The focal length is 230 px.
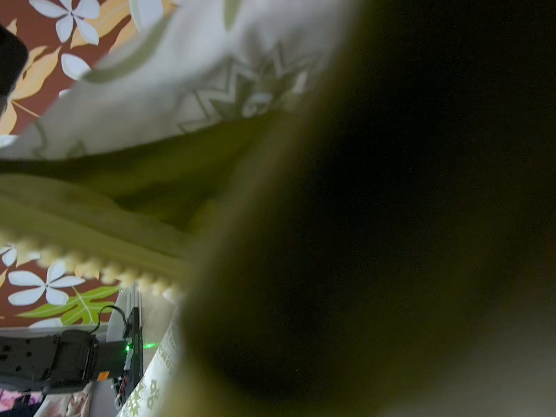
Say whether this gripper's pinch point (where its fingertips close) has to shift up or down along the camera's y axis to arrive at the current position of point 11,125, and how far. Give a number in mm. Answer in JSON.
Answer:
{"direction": "up", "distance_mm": 205}

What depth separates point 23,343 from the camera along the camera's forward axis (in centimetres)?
38.6

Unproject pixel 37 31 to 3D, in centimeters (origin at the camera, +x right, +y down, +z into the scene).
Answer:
(-44.6, -30.6, 45.3)

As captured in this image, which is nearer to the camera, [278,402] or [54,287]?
[278,402]

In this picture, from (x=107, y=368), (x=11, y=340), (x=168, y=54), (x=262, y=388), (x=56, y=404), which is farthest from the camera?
(x=56, y=404)

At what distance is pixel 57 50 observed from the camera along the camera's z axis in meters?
0.475

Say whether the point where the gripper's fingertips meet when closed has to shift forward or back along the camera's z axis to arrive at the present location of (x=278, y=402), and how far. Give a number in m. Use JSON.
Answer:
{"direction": "back", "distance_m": 0.036}

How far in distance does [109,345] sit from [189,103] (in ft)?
1.946

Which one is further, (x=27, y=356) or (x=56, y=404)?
(x=56, y=404)

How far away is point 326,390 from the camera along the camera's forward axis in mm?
81

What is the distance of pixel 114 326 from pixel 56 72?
546 mm

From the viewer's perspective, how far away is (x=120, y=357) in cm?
47.8

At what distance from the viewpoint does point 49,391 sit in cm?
39.6

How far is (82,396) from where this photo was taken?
0.685m

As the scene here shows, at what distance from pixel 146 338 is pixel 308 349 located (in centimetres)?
52.6

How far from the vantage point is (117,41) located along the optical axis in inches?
19.99

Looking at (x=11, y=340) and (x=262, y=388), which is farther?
(x=11, y=340)

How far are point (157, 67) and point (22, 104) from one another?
0.664 m

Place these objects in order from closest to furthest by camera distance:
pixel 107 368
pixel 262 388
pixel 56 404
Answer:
pixel 262 388 → pixel 107 368 → pixel 56 404

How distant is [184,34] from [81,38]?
63.3 cm

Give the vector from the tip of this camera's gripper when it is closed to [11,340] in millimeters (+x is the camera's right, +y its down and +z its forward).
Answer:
(-414, 138, 284)

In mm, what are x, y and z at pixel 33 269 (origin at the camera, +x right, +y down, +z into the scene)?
(-624, 146, 625)

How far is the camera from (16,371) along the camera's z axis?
36.9cm

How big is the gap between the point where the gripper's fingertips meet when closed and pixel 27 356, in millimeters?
524

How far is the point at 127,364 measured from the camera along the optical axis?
47.4 centimetres

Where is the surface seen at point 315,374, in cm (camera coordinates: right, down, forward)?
(1.3, 5.3, 7.9)

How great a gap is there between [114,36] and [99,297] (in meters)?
0.667
